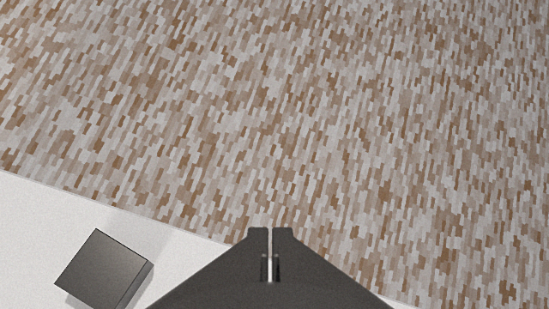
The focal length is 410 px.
Must the jaws be moved left so they line up with the block? (yes/no)
yes
Must the jaws be moved left so they line up with the point at x=133, y=230? (yes/no)
yes
Must the jaws be moved left so they line up with the point at x=16, y=307? (yes/no)
yes
Must the jaws be moved left so they line up with the point at x=0, y=241? (yes/no)
yes
From this vantage point, how far off is the point at x=133, y=230 in inches? Digits only.
13.9
Along the gripper's forward direction, how far do the fingertips have left to the block in inches? Digits only.
5.7
Work out whether, in its camera frame, the gripper shifts up or down to point straight at the block.
down
